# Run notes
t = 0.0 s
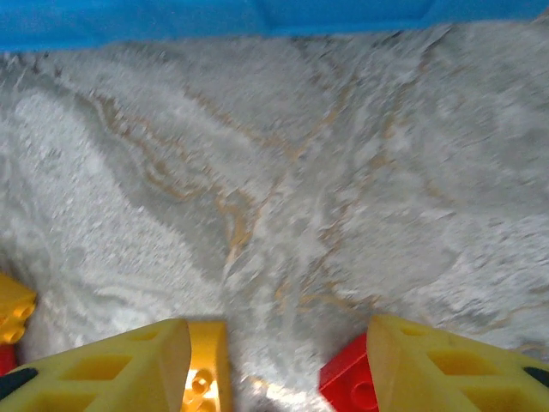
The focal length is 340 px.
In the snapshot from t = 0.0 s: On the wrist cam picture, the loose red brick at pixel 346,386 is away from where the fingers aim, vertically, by 2.6 inches down.
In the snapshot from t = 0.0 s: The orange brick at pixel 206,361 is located 3.6 inches from the end effector's fingertips.
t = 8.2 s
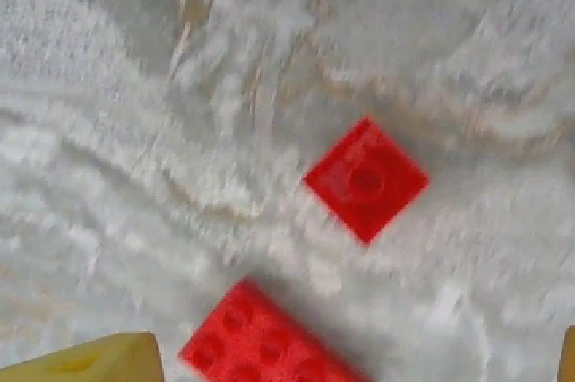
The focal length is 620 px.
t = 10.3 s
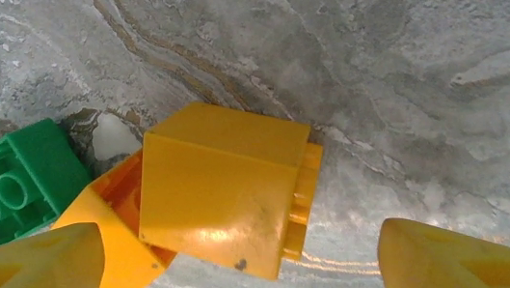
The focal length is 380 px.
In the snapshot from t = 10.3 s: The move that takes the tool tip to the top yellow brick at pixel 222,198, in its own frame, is 0.2 inches left, 0.4 inches up and 0.1 inches forward.
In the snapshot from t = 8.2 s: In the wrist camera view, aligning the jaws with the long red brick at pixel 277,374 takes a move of 1.1 inches left and 3.7 inches down.
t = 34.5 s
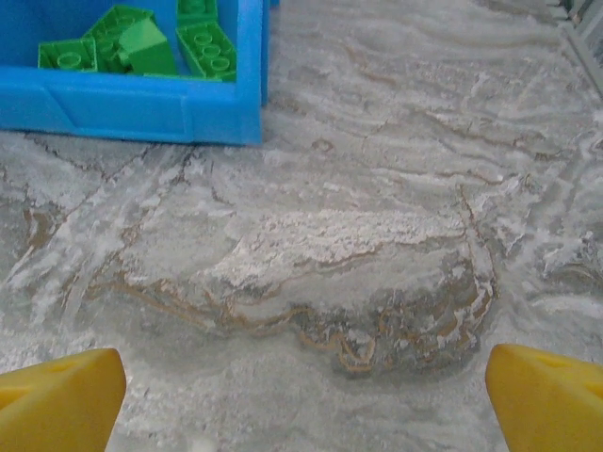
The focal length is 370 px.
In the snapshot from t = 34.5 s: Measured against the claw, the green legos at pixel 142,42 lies left.
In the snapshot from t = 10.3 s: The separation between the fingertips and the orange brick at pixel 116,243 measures 1.4 inches.
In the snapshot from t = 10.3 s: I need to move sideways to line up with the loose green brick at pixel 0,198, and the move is 3.2 inches left.
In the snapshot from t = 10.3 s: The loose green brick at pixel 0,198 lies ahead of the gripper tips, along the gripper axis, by 1.2 inches.
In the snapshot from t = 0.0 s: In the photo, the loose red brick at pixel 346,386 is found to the right of the gripper.
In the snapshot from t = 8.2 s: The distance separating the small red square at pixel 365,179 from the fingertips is 4.7 inches.
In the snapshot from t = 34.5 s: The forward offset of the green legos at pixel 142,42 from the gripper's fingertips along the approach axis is 8.1 inches.
